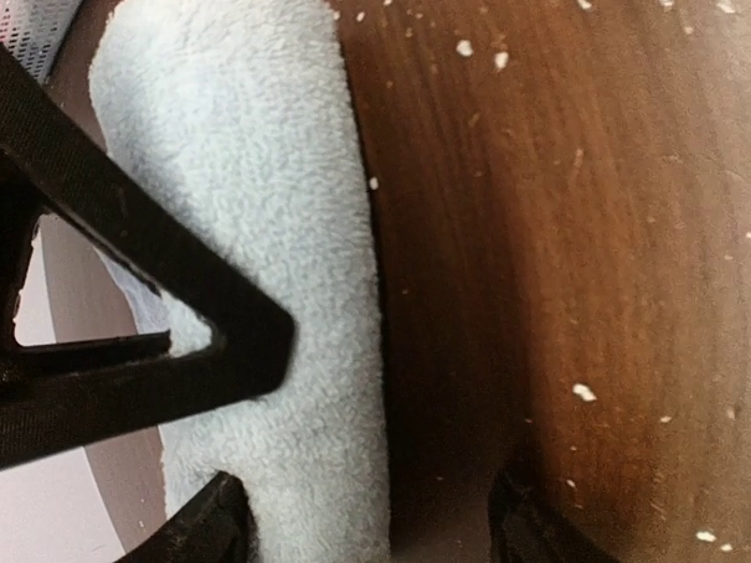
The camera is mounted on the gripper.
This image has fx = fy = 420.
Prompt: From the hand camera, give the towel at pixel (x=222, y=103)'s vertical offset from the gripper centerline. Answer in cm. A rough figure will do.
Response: up by 9 centimetres

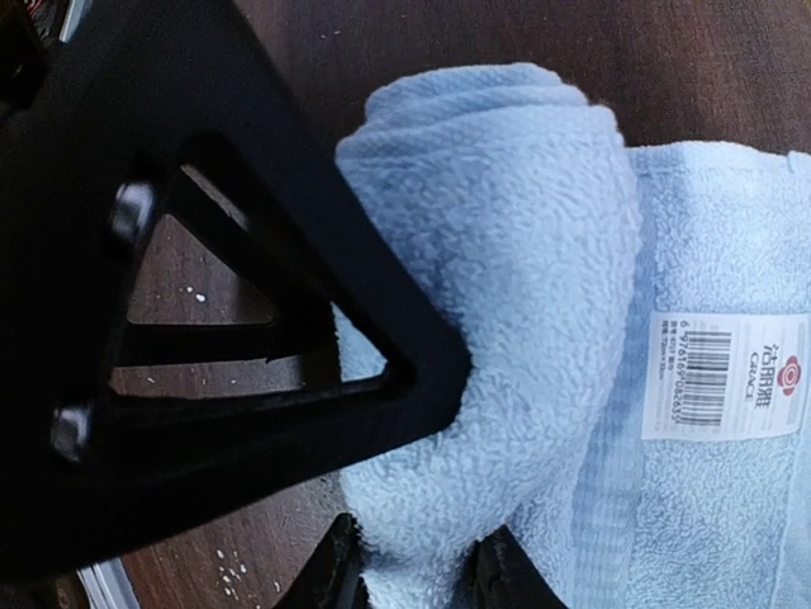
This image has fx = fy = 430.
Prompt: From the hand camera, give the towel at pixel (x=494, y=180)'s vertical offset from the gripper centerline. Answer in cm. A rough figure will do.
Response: up by 8 centimetres

